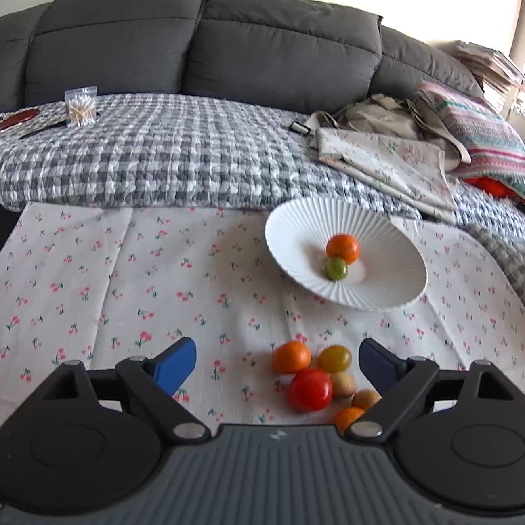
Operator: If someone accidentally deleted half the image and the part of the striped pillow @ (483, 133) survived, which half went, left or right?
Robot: left
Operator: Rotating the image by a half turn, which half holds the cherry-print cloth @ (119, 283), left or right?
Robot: right
